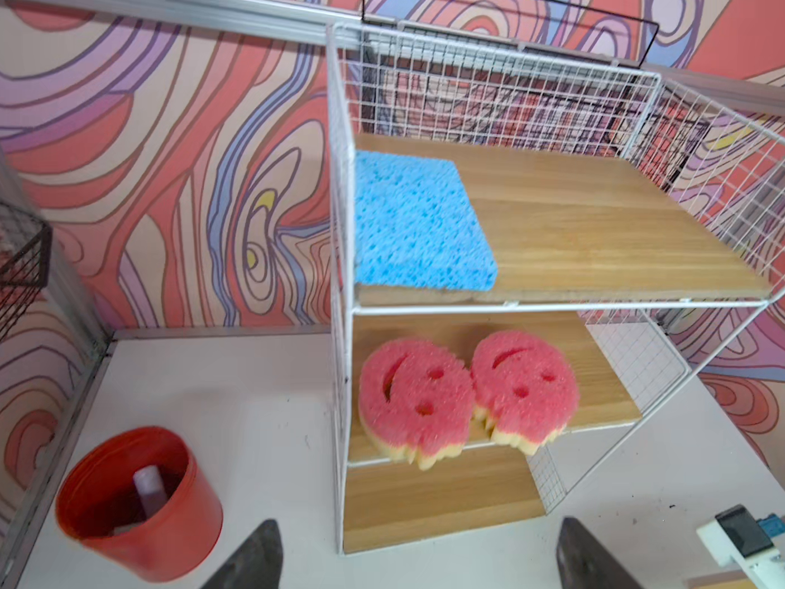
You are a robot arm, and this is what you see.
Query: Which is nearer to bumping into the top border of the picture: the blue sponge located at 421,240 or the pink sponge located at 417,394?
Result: The blue sponge.
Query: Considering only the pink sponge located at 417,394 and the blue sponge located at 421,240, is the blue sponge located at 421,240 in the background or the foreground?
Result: The foreground.
